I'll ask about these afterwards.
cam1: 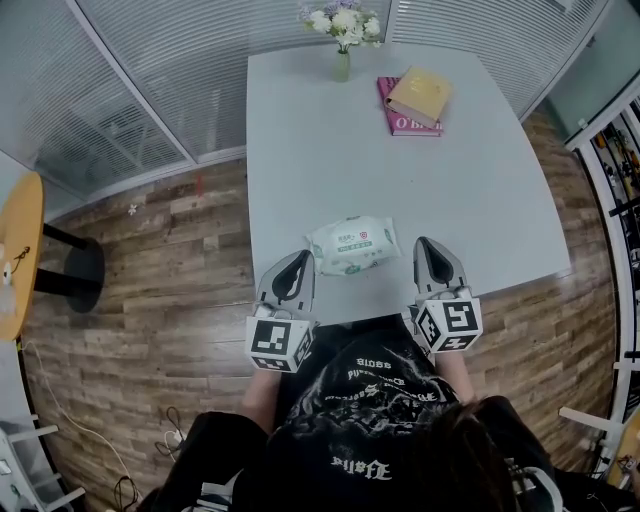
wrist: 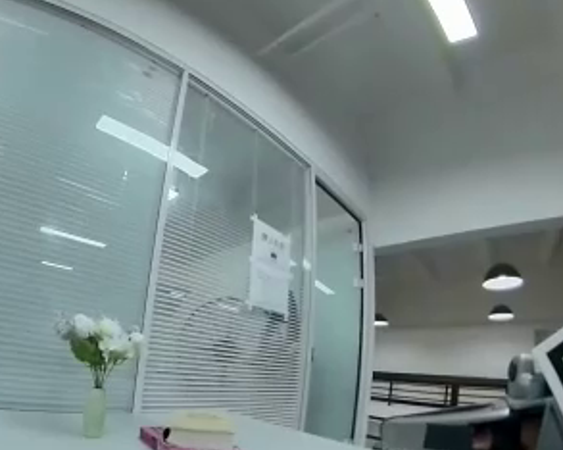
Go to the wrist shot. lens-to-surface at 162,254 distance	1066 millimeters
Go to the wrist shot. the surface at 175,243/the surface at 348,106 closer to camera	The surface at 175,243
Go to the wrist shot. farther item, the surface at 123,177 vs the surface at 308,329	The surface at 308,329
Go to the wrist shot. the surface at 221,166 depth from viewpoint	1511 millimeters
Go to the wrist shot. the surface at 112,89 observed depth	1127 millimeters
